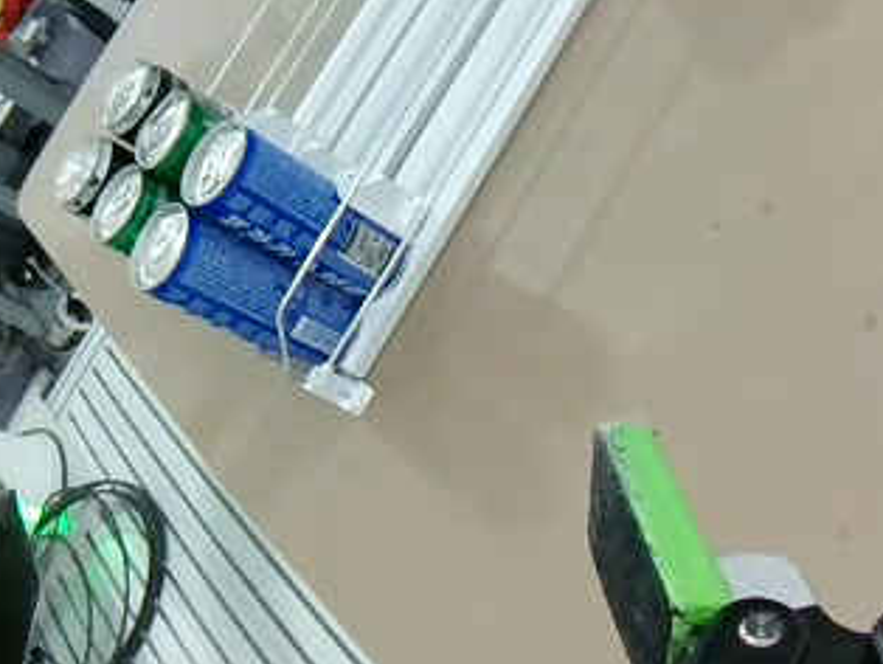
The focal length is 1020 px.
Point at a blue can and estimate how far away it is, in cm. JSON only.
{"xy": [248, 187], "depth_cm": 53.1}
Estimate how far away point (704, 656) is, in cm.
9.0
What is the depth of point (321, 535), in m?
0.559
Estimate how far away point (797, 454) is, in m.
0.391
